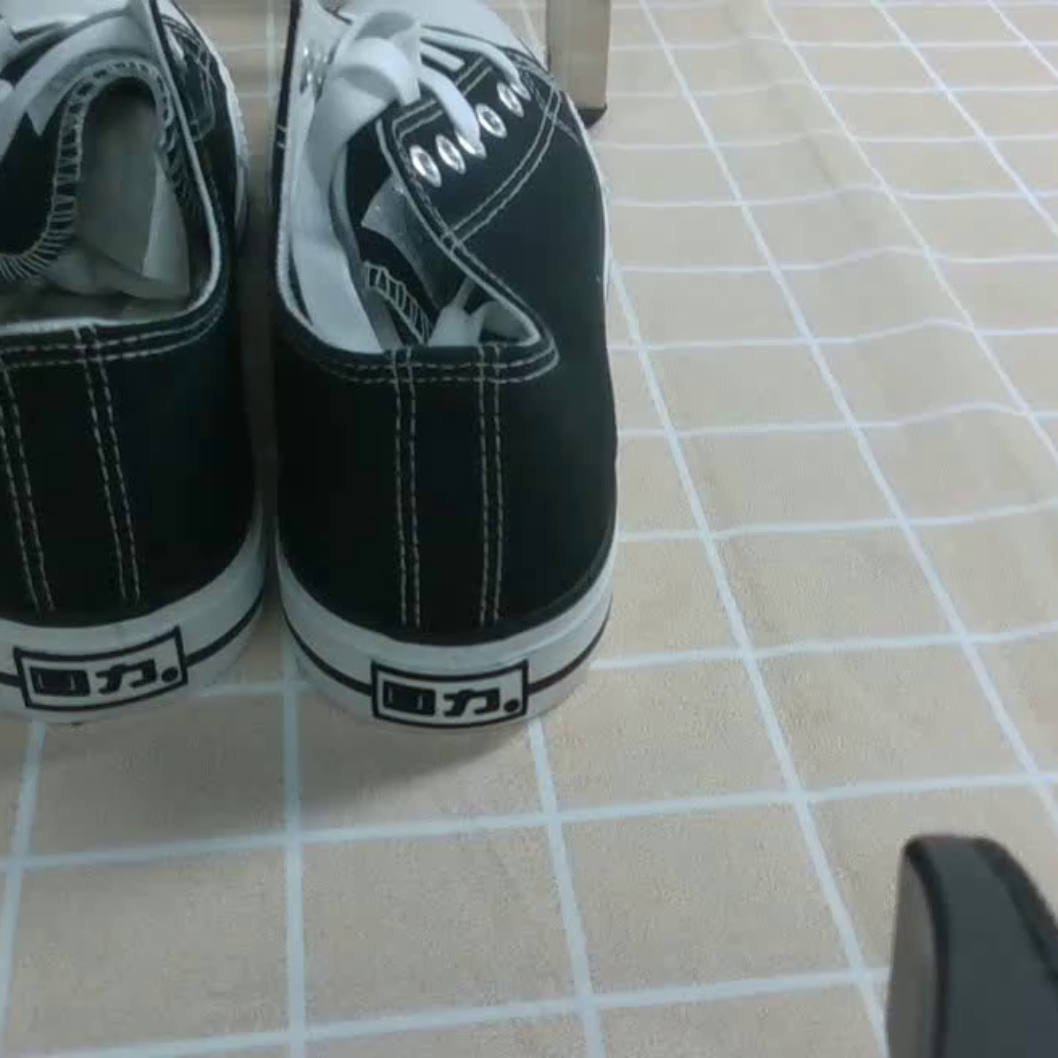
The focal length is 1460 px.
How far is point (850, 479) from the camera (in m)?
0.353
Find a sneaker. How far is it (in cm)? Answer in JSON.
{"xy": [441, 360], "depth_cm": 24.2}
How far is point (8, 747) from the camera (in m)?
0.280
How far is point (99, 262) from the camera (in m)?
0.295
